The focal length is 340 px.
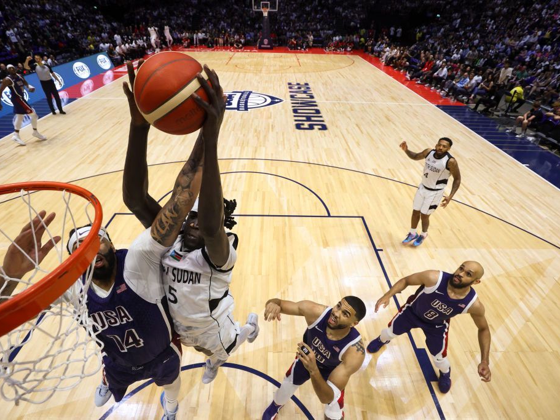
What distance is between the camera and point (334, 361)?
2.57m

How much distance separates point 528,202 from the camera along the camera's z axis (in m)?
6.35

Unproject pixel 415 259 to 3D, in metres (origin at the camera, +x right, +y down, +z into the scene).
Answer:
(1.91, 0.69, 4.81)

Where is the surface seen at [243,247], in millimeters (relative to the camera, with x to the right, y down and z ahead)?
(-518, 534, 4807)

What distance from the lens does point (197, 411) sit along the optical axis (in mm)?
2919

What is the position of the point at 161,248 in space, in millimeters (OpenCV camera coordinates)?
(-612, 200, 1731)

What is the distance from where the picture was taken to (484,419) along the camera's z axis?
3023 mm

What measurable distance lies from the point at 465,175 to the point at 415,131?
8.43ft

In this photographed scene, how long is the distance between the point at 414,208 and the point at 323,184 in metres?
2.00

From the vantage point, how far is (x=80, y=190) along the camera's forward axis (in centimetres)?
191

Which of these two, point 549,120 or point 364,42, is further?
point 364,42

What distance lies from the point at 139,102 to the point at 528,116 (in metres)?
11.3

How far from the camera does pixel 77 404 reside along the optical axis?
115 inches

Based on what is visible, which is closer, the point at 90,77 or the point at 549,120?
the point at 549,120

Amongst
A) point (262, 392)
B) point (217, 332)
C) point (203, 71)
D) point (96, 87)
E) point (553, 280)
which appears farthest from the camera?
point (96, 87)

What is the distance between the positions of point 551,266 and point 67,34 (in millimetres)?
24005

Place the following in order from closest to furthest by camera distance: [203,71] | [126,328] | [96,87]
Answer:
1. [203,71]
2. [126,328]
3. [96,87]

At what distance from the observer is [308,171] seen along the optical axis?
695cm

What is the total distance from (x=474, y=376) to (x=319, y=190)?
375 cm

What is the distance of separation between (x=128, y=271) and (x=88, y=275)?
0.62ft

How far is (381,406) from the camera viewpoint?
3069 mm

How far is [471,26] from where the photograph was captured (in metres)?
21.2

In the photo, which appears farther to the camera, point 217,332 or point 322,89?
point 322,89
